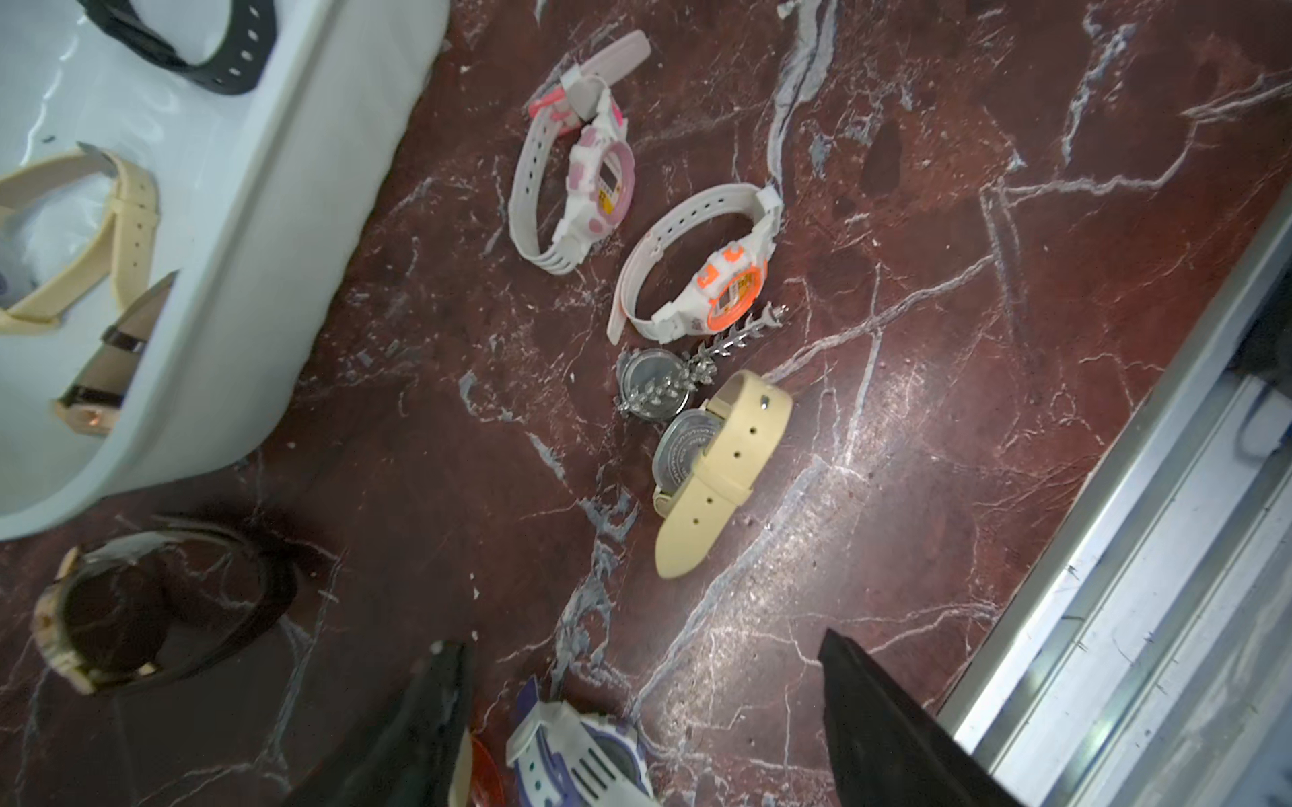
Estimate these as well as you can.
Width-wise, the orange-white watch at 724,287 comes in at 5 centimeters.
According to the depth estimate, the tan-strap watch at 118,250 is 17 centimeters from the camera.
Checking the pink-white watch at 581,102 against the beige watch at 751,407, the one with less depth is the beige watch.
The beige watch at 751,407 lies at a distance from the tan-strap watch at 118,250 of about 24 centimeters.
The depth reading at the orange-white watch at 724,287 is 15 centimeters.
